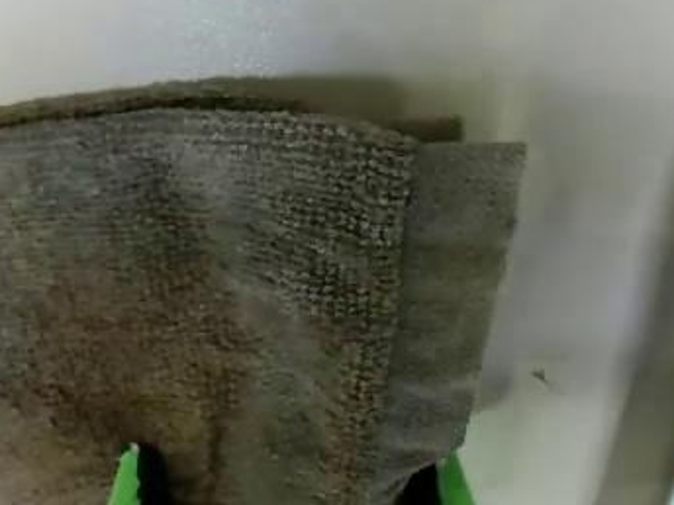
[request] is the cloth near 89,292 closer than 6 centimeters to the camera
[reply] no
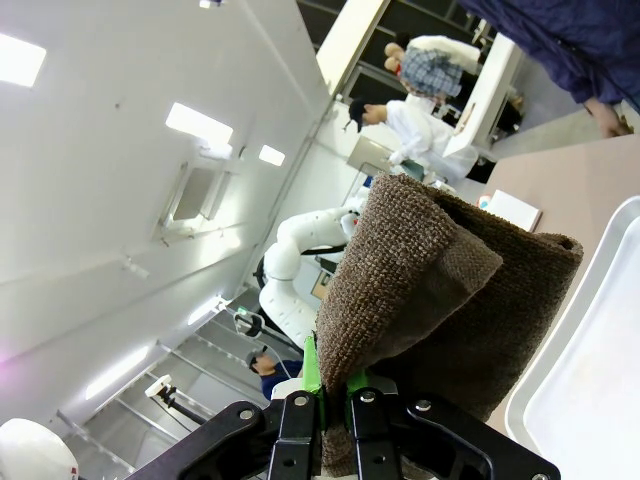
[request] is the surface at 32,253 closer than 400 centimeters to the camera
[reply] yes
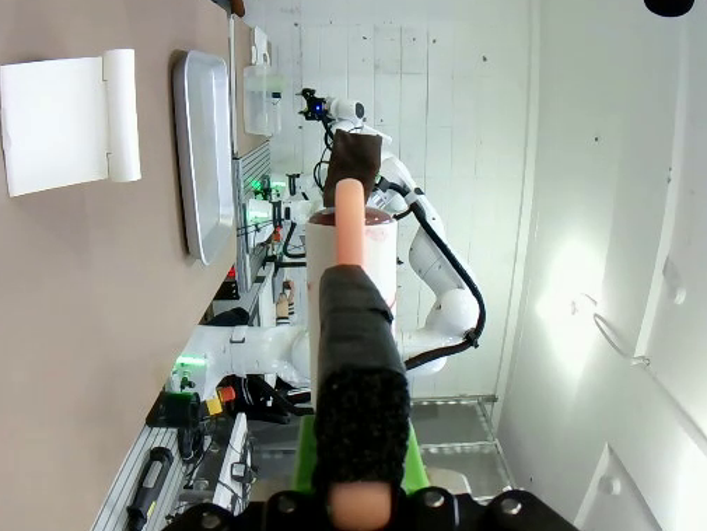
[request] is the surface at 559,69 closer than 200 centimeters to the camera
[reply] no
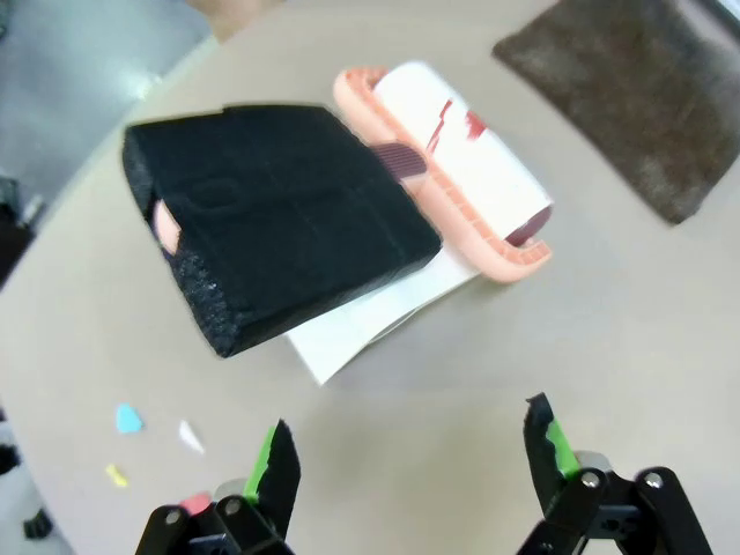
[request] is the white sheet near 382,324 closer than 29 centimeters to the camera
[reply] yes
